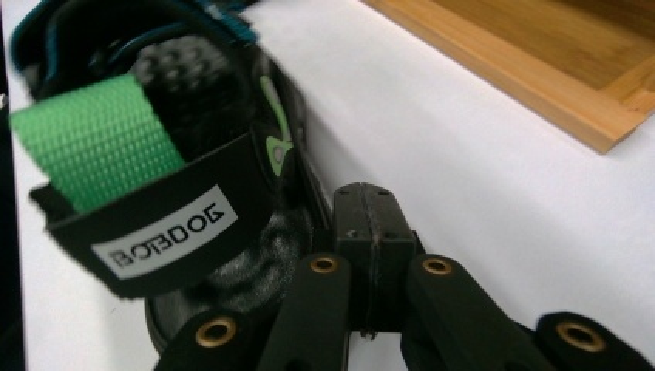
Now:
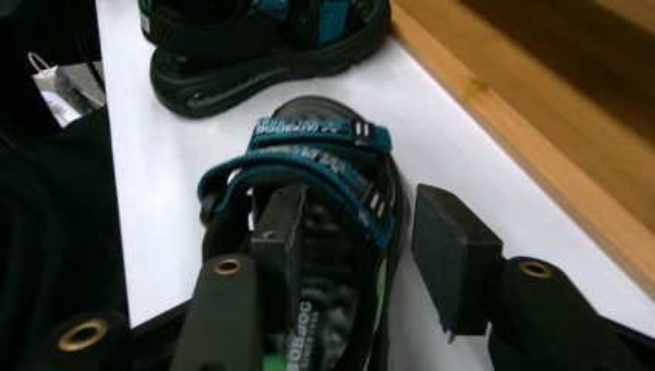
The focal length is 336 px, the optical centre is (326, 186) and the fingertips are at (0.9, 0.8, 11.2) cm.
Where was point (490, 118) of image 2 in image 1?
[400, 8]
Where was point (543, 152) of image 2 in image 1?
[455, 27]
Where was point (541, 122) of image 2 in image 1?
[453, 4]
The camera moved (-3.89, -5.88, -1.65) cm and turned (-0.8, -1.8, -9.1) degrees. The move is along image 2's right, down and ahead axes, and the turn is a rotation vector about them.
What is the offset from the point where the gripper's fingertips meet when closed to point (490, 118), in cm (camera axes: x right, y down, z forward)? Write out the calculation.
Match in image 1: (400, 8)
Lens distortion: small
Without the rotation = (400, 8) rotated by (0.8, 1.8, 9.1) degrees = (440, 15)
Disparity in y = 15 - 118 = -103 px
Pixels from centre = 15 - 186 = -171 px
Depth = (focal length * move down - pixels from centre * move ahead) / disparity = (336 * (-5.88) - (-171) * (-1.65)) / (-103) = (-1975.68 - 282.15) / (-103) = -2257.83 / (-103) = 21.9 cm
Right of the camera = (x - centre x) * depth / focal length = (490 - 326) * 21.9 / 336 = 10.7 cm
Down from the camera = (y - centre y) * depth / focal length = (118 - 186) * 21.9 / 336 = -4.4 cm
Offset = (right, down, depth) - fingertips = (10.7, -4.4, 21.9) - (0.9, 0.8, 11.2) = (9.8, -5.2, 10.7) cm
Would the fingertips close on that exact spot? no
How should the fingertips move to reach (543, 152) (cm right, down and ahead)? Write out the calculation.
Match in image 1: (455, 27)
Lens distortion: small
Without the rotation = (455, 27) rotated by (0.8, 1.8, 9.1) degrees = (493, 43)
Disparity in y = 43 - 152 = -109 px
Pixels from centre = 43 - 186 = -143 px
Depth = (focal length * move down - pixels from centre * move ahead) / disparity = (336 * (-5.88) - (-143) * (-1.65)) / (-109) = (-1975.68 - 235.95) / (-109) = -2211.63 / (-109) = 20.3 cm
Right of the camera = (x - centre x) * depth / focal length = (543 - 326) * 20.3 / 336 = 13.1 cm
Down from the camera = (y - centre y) * depth / focal length = (152 - 186) * 20.3 / 336 = -2.1 cm
Offset = (right, down, depth) - fingertips = (13.1, -2.1, 20.3) - (0.9, 0.8, 11.2) = (12.2, -2.9, 9.1) cm
Would the fingertips close on that exact spot? no
